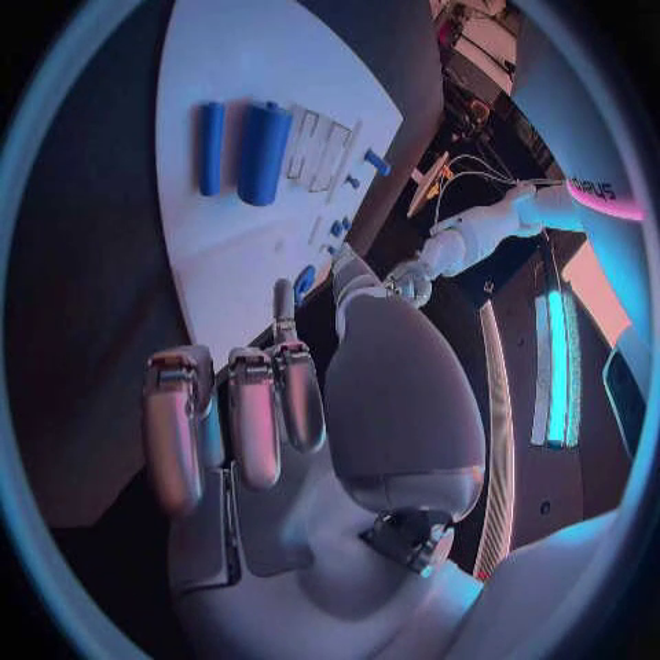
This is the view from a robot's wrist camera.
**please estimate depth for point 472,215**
0.352m

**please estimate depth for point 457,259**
0.363m

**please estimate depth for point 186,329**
0.178m

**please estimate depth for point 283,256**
0.269m

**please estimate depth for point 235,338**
0.294m

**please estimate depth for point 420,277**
0.396m

